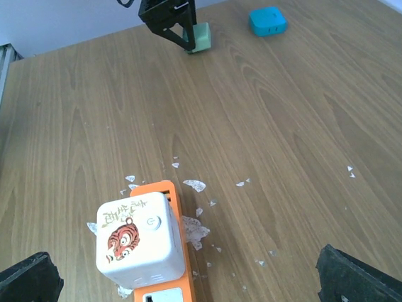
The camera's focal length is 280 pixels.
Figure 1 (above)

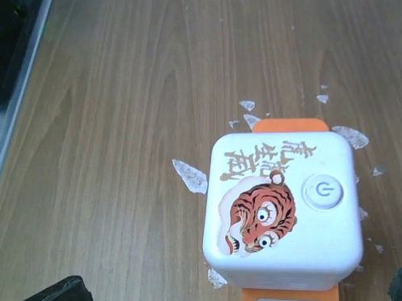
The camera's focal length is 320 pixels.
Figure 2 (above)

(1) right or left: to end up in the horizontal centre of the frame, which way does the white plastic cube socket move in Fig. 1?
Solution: right
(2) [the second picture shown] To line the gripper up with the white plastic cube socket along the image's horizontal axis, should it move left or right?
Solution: right
